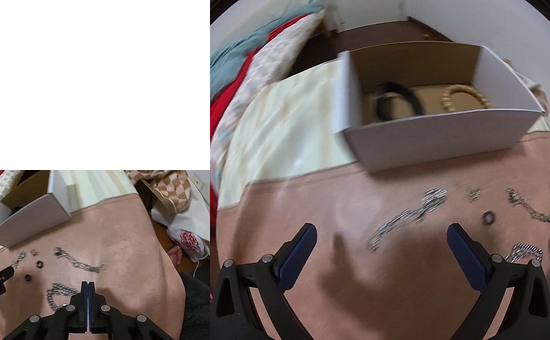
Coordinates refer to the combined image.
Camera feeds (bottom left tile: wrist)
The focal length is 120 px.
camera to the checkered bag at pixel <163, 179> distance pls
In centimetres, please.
46.8
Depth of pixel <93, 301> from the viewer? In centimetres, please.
8.9
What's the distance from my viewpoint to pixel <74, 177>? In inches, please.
9.2
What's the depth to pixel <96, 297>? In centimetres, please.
9.3
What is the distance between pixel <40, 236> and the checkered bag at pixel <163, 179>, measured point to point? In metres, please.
0.649
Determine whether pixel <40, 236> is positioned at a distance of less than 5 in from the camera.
no
